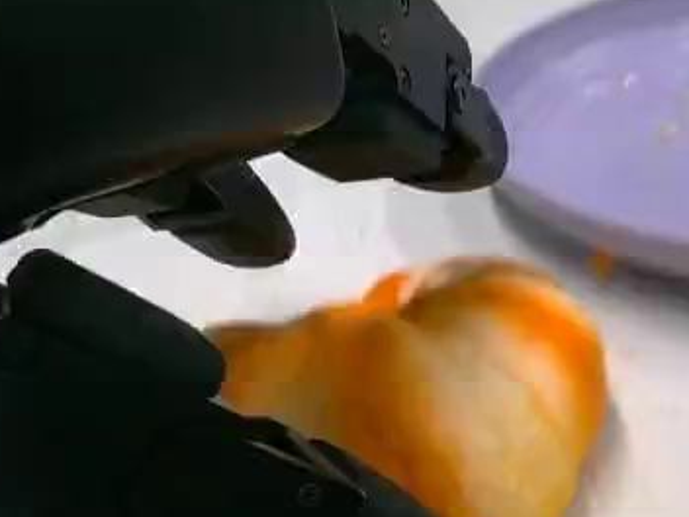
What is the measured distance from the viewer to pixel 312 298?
25.4 centimetres

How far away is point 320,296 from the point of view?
0.254m

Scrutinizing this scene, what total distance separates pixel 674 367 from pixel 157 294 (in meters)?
0.171

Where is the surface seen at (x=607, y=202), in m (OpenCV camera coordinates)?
(0.085, -0.018, 0.251)

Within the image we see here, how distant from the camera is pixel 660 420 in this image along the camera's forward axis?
18.3 cm

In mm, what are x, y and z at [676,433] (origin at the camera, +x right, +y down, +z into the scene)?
(79, 42, 178)

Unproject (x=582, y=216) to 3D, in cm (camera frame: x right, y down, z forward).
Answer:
(6.7, -1.2, 21.7)

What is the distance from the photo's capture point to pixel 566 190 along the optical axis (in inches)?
10.20

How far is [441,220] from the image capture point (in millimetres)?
278

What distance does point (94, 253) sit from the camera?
0.309 meters

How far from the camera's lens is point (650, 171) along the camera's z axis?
0.860 feet

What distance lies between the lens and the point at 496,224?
0.880 ft

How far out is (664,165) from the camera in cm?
26.3

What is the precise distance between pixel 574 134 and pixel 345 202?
89 mm

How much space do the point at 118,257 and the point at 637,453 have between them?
0.675 ft

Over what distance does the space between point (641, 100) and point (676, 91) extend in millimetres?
15
